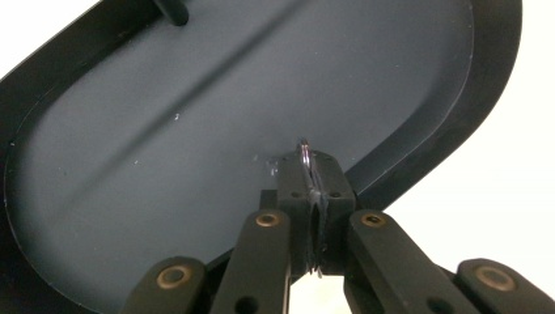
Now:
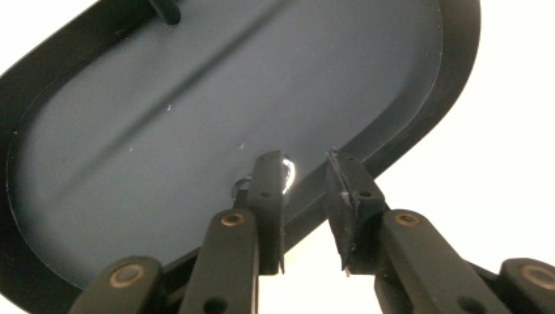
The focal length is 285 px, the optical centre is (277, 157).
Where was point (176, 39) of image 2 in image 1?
[184, 42]
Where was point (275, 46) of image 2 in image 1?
[292, 49]
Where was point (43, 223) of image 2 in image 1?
[45, 239]
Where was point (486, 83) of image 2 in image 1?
[519, 88]
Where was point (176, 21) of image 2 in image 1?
[183, 22]
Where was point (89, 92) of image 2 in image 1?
[91, 100]
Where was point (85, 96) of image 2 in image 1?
[87, 104]
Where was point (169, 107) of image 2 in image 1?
[177, 117]
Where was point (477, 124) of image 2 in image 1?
[507, 133]
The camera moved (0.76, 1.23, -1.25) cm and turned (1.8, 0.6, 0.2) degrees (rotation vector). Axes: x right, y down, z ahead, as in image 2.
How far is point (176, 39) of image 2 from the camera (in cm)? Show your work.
Match in image 1: (184, 42)
Lens distortion: small
Corrected for the turn = (184, 42) rotated by (-1.8, -0.6, -0.2) degrees = (181, 52)
Disparity in y = 52 − 39 = 13 px
Pixels from centre = 52 − 157 = -105 px
Depth = (focal length × move down − pixels from centre × move ahead) / disparity = (285 × 1.23 − (-105) × (-1.25)) / 13 = (350.55 − 131.25) / 13 = 219.3 / 13 = 16.9 cm
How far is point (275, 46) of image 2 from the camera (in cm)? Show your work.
Match in image 1: (292, 49)
Lens distortion: small
Corrected for the turn = (292, 49) rotated by (-1.8, -0.6, -0.2) degrees = (288, 59)
Disparity in x = 288 − 275 = 13 px
Pixels from centre = 288 − 277 = 11 px
Depth = (focal length × move right − pixels from centre × move ahead) / disparity = (285 × 0.76 − 11 × (-1.25)) / 13 = (216.6 − (-13.75)) / 13 = 230.35 / 13 = 17.7 cm
